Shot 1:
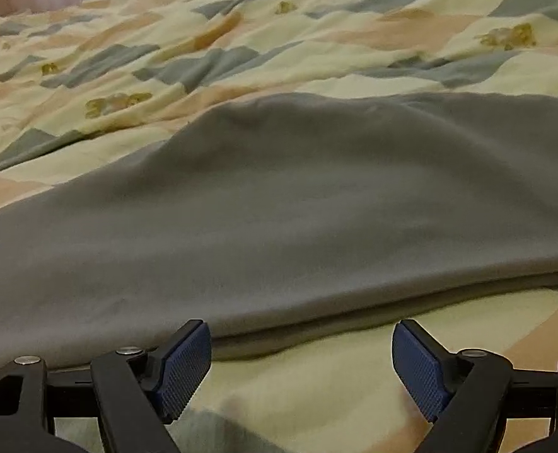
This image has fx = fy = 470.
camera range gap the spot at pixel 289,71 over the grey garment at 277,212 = 0.23 meters.
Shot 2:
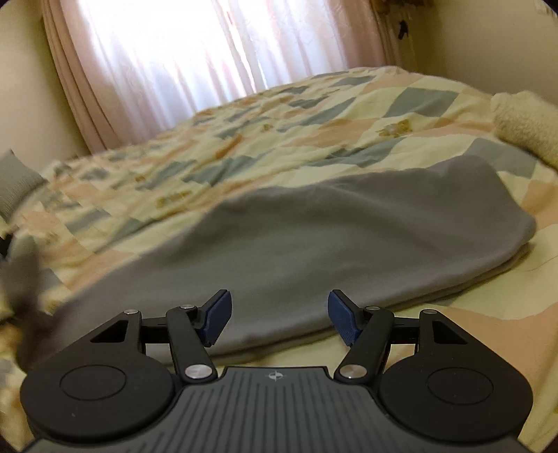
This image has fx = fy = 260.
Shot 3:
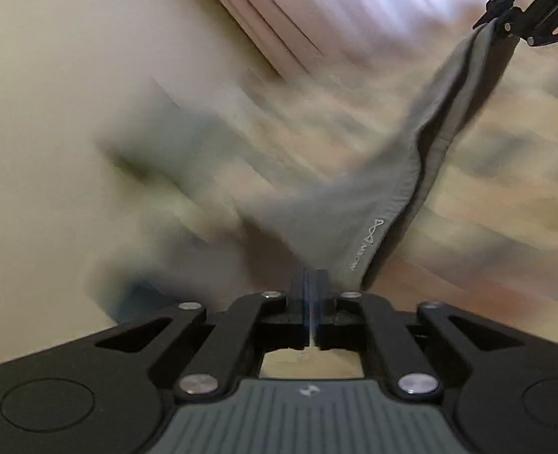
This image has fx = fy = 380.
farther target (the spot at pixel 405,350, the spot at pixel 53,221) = The spot at pixel 53,221.
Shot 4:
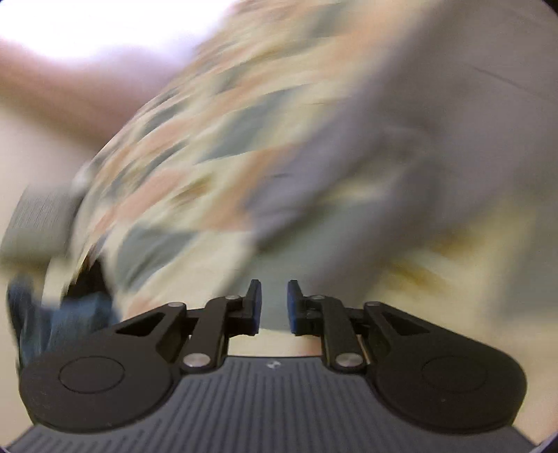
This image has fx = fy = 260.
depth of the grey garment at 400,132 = 0.21 meters.
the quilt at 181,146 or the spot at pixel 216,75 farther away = The spot at pixel 216,75.
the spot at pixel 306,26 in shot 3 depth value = 1.90 meters.
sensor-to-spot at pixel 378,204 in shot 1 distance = 0.27 meters.
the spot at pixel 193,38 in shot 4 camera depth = 1.31 meters.
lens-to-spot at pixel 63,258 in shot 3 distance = 1.17 meters.
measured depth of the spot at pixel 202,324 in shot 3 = 0.09 meters.
